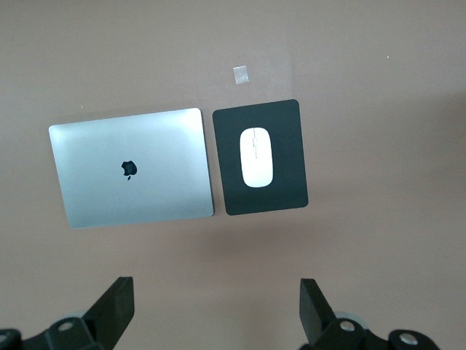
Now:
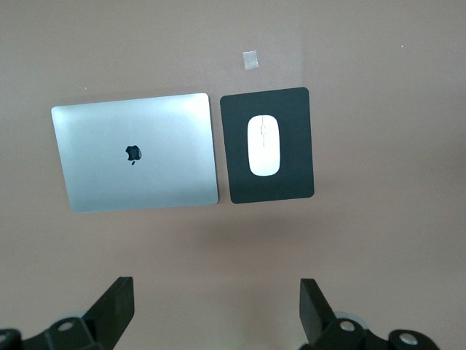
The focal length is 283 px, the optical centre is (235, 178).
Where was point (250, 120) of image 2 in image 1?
[242, 133]
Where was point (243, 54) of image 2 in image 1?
[233, 69]
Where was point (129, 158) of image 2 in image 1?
[125, 173]
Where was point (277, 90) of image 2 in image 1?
[268, 103]
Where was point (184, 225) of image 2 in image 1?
[181, 238]
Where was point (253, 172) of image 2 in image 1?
[246, 184]
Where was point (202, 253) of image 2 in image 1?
[199, 265]
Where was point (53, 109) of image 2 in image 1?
[50, 127]
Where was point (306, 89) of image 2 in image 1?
[296, 101]
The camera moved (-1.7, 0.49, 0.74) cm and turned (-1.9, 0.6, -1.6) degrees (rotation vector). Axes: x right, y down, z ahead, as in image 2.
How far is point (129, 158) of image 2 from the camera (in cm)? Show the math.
Match in image 1: (125, 173)
Lens distortion: small
Without the rotation = (125, 173) rotated by (1.9, -0.6, 1.6) degrees = (122, 160)
Parallax in x = 122 − 129 = -7 px, too small to triangulate
Estimated depth ≈ 54.5 cm
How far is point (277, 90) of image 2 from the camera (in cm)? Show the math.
Match in image 1: (268, 103)
Lens distortion: small
Without the rotation = (268, 103) rotated by (1.9, -0.6, 1.6) degrees = (268, 94)
Parallax in x = 268 − 277 = -9 px, too small to triangulate
Estimated depth ≈ 51.6 cm
